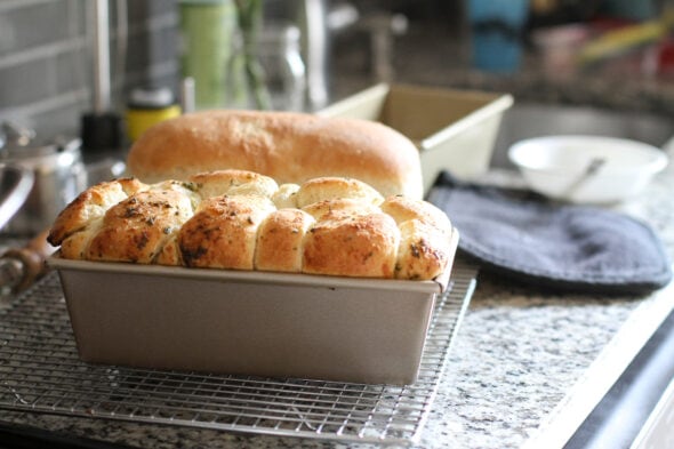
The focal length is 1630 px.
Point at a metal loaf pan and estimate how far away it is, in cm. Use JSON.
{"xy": [250, 320], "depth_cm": 102.5}
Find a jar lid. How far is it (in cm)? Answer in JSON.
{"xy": [151, 97], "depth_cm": 158.4}
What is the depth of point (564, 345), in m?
1.176
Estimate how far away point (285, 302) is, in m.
1.015
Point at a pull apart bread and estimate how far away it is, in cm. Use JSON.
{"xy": [257, 227], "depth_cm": 103.0}
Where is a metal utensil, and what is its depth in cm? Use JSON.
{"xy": [585, 176], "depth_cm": 144.7}
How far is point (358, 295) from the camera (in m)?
1.008
